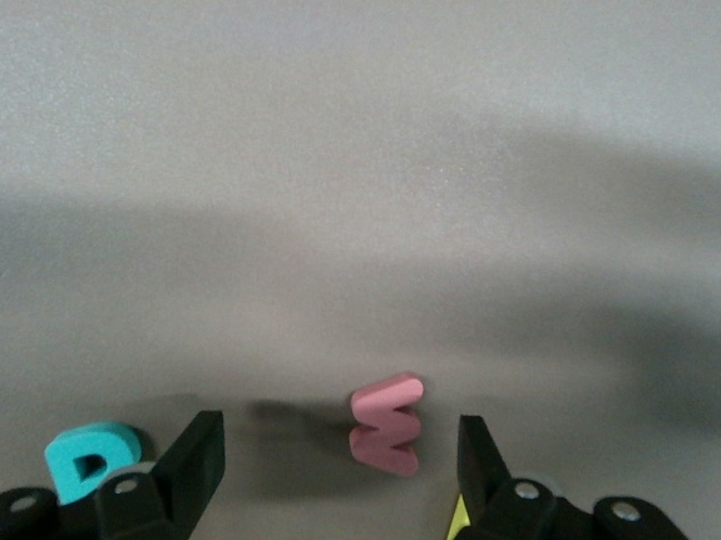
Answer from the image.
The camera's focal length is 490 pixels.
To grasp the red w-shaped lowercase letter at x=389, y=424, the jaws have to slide right.
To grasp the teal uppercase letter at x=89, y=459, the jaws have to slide left.
